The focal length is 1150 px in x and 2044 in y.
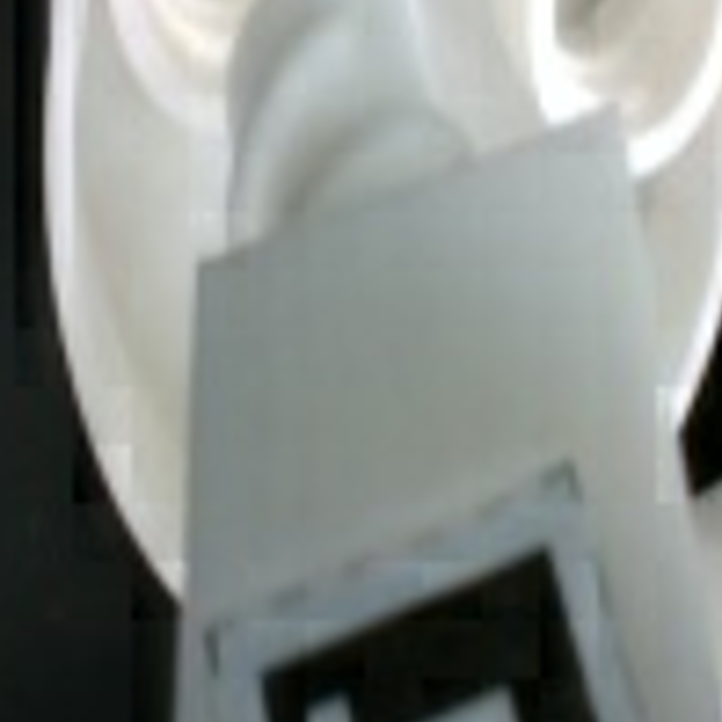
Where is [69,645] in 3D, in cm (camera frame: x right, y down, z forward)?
(-5.1, 2.8, 20.4)

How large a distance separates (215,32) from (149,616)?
0.071m

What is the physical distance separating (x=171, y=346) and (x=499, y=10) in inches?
2.28

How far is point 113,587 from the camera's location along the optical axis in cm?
20.2

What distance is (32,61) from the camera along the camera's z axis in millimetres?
175

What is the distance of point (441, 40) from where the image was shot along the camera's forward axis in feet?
0.584

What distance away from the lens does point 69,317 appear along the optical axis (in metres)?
0.150

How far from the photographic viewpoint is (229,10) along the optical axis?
164 mm

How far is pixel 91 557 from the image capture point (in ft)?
0.656

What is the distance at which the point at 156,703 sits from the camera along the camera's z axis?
0.211 m

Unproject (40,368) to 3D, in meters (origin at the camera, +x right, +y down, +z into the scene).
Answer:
(-0.052, 0.001, 0.189)

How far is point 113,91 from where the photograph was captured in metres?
0.163

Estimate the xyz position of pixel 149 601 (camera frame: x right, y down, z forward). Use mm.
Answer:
(-37, 24, 204)

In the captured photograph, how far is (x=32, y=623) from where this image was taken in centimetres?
20.1
